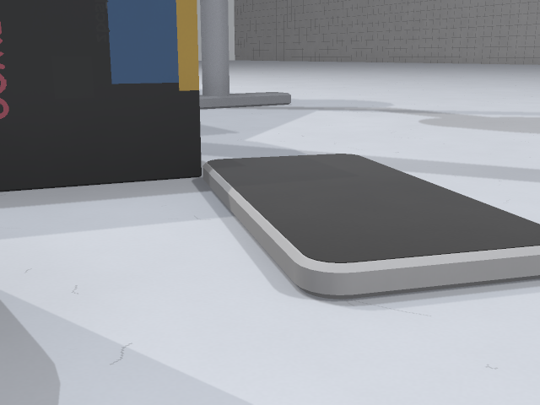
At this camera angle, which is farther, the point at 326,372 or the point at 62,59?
the point at 62,59

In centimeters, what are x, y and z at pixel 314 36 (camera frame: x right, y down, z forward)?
(29.6, -110.7, 427.2)

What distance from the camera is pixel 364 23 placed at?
12.552 feet

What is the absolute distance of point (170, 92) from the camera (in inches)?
10.35

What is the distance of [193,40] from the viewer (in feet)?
0.86

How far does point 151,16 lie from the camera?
0.25 metres

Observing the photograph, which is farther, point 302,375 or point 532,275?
point 532,275

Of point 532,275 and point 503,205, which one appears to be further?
point 503,205

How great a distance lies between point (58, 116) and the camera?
249 millimetres

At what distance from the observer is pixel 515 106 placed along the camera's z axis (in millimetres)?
633

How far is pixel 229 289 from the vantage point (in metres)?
0.14

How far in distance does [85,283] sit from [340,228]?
0.06m

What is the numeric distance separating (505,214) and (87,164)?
0.528 feet

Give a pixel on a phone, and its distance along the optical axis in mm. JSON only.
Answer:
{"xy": [371, 226], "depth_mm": 165}

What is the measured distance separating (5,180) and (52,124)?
0.03 m

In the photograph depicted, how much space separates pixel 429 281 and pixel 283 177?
0.10 metres

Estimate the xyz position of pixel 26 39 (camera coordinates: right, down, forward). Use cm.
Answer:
(-9.1, -6.1, 23.9)

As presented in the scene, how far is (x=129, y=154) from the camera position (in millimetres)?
262
